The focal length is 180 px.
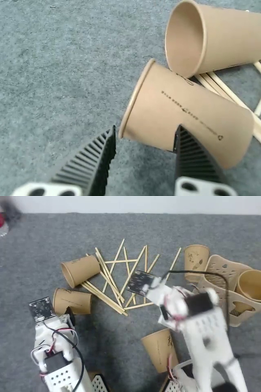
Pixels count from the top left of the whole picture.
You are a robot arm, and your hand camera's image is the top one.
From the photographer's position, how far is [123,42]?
0.24 meters

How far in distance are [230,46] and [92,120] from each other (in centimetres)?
14.6

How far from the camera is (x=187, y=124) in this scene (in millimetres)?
126

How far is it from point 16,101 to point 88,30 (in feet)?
0.42

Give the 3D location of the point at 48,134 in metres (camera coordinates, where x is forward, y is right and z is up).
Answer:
(0.183, -0.081, -0.035)

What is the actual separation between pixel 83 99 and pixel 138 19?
0.14 meters

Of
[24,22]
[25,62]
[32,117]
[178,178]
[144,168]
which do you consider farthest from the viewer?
[24,22]

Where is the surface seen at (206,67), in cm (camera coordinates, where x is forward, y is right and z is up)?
(16.9, 7.0, 2.9)

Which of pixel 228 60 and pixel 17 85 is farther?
pixel 17 85

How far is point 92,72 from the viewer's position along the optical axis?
217mm

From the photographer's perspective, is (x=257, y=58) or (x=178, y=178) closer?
(x=178, y=178)

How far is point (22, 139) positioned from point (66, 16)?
0.594 feet

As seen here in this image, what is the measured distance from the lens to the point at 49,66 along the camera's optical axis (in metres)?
0.22

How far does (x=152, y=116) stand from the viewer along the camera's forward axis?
0.13 metres

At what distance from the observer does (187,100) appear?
0.13m

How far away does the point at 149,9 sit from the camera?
0.27m

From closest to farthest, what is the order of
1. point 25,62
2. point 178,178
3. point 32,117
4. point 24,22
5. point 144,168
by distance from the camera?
point 178,178
point 144,168
point 32,117
point 25,62
point 24,22

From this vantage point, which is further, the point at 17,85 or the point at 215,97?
the point at 17,85

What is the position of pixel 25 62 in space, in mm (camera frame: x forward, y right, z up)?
(228, -129, 45)

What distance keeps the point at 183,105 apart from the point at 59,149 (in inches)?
4.83

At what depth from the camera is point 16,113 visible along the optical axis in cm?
19.6

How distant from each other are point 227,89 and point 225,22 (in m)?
0.07

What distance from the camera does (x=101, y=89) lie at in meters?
0.20
